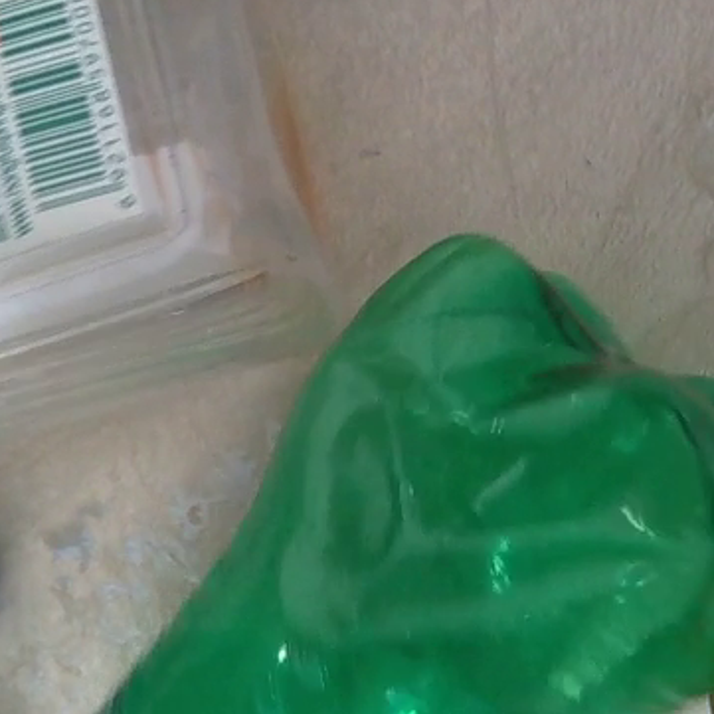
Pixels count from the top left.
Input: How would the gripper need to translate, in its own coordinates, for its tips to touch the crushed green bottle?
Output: right by 0.022 metres; up by 0.023 metres; back by 0.009 metres
